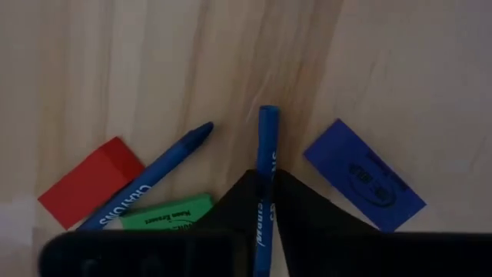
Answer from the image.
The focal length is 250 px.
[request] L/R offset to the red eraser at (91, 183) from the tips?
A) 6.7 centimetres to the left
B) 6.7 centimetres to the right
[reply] A)
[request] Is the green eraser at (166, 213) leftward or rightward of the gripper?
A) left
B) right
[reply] A)
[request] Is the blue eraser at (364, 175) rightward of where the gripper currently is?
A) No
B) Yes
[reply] B)
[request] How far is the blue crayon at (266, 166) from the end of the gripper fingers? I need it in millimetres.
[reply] 27 millimetres.
